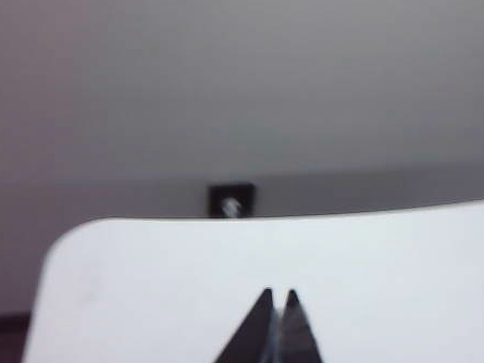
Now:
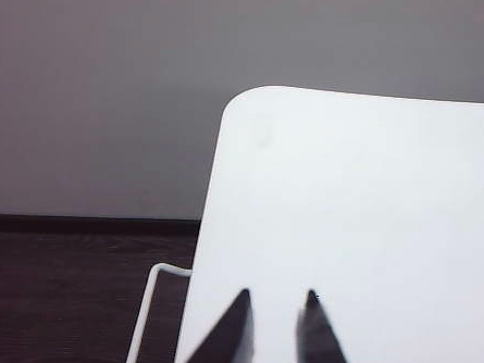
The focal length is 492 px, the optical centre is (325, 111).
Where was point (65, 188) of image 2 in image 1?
out of view
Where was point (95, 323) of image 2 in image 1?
out of view
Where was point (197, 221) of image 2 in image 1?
hidden
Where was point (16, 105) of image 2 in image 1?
out of view
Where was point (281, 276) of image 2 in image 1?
out of view
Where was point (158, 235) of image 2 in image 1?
[8, 338]
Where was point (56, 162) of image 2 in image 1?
out of view
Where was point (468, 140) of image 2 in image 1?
[303, 268]
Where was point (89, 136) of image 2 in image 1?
out of view
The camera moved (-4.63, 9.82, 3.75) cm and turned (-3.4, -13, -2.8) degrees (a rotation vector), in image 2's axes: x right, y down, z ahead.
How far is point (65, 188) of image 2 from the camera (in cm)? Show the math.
Match in image 1: out of view, so can't triangulate
Depth by eye ≈ 107.8 cm
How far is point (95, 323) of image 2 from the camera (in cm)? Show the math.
Match in image 1: out of view, so can't triangulate
Depth by eye ≈ 102.8 cm
